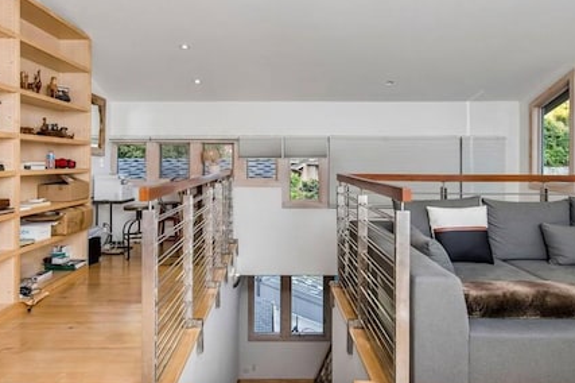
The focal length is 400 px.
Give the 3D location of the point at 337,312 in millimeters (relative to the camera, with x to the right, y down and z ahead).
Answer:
(380, 927, 3181)

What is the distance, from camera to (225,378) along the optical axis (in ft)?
12.0

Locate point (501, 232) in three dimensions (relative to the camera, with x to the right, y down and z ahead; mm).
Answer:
(1686, 313, 3247)

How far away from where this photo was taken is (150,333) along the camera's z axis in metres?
1.70

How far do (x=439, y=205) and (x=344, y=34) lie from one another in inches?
74.7

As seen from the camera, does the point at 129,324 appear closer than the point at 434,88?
Yes

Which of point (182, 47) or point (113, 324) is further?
point (182, 47)

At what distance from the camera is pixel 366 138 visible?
5.51 meters

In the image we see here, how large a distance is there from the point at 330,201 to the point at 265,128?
1.35m

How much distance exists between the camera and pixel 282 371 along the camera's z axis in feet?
19.0

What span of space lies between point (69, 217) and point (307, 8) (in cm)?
281

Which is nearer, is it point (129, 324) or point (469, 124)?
point (129, 324)

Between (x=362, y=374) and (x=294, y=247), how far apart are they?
9.78ft

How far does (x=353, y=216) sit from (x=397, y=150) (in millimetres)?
2572

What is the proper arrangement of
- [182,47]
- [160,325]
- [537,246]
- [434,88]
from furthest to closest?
[434,88], [182,47], [537,246], [160,325]

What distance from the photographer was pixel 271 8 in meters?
3.46

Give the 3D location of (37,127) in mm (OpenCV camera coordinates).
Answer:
(-2277, -585, 3472)

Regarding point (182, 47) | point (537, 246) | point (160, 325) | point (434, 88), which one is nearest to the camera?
point (160, 325)

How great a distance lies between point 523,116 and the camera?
565 centimetres

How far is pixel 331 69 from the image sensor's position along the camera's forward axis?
4.59 meters

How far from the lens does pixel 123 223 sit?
514cm

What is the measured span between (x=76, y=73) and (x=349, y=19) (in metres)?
2.68

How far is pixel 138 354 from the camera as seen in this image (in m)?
2.19
